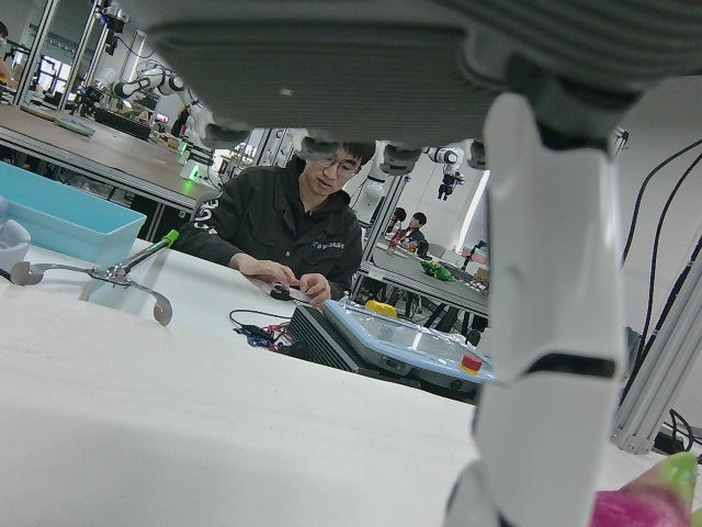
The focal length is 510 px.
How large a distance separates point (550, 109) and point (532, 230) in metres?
0.02

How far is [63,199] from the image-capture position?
820 millimetres

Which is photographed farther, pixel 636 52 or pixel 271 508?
pixel 271 508

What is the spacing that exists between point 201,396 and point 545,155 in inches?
14.83

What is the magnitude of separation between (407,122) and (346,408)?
0.42 meters

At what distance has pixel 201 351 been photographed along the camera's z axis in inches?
18.87

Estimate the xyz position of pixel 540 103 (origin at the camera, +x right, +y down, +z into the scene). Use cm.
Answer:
(2.7, -2.3, 7.3)

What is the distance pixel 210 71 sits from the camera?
0.09 metres

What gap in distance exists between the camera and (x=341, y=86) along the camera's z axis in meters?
0.09

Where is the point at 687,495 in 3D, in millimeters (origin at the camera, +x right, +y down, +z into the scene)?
(171, 120, 258)

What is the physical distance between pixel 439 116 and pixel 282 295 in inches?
40.80

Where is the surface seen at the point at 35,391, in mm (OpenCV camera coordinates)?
(-202, 83, 322)

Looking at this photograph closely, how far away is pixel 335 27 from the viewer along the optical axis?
7.8 centimetres

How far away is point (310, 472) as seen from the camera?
0.36m

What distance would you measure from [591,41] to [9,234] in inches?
26.84

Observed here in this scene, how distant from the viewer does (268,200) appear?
1.37m

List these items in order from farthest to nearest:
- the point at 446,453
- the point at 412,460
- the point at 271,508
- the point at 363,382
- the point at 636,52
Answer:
the point at 363,382
the point at 446,453
the point at 412,460
the point at 271,508
the point at 636,52

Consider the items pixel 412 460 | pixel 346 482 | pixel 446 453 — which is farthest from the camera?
pixel 446 453

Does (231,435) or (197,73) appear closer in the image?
(197,73)

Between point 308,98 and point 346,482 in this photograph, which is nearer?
point 308,98

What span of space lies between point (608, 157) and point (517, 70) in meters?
0.02

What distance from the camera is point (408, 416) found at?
0.53m

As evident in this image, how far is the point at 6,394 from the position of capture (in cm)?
30.8
